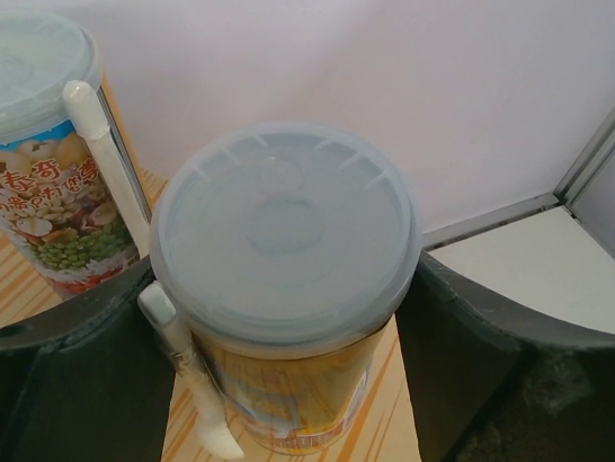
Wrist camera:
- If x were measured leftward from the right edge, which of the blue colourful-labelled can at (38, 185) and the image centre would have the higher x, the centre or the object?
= the object
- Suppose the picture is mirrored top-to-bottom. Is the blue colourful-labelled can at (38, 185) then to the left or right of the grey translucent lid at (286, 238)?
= left
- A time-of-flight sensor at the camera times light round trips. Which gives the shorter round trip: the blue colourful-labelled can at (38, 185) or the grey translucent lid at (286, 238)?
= the grey translucent lid
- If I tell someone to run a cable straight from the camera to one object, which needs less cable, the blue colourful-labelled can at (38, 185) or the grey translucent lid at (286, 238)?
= the grey translucent lid
